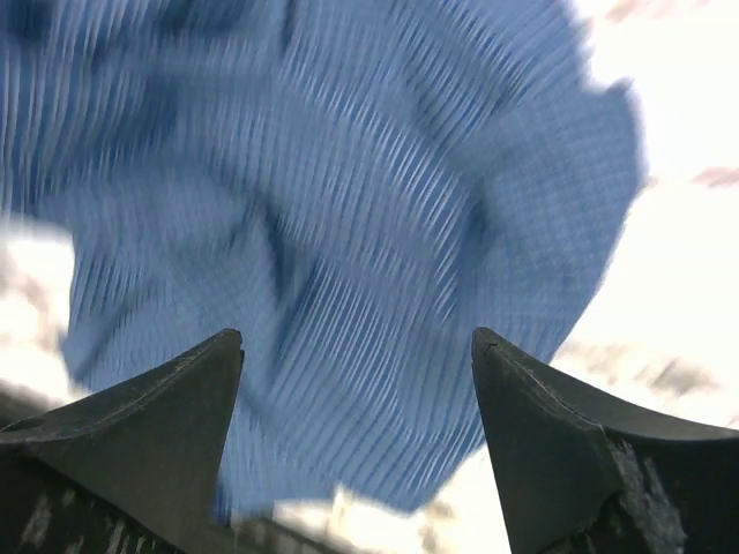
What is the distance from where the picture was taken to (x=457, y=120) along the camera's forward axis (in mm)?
262

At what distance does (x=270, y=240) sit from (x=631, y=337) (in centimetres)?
23.6

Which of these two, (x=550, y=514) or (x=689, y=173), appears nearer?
(x=550, y=514)

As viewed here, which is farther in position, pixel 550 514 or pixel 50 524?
pixel 550 514

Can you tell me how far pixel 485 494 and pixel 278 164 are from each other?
0.26m

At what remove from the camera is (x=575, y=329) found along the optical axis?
10.98 inches

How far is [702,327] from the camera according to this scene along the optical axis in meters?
0.26

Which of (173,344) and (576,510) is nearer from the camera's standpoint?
(576,510)

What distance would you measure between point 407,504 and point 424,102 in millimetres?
271

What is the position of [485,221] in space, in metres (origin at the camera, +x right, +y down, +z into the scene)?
(0.069, -0.036, 0.275)

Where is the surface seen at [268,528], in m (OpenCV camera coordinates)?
(-0.083, 0.199, 0.359)

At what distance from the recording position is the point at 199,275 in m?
0.34

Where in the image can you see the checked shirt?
(345, 173)

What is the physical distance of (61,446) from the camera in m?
0.06

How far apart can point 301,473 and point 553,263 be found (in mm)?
231

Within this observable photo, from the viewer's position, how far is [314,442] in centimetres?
32.7

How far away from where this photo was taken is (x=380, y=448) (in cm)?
31.6

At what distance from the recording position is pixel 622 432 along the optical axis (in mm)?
65
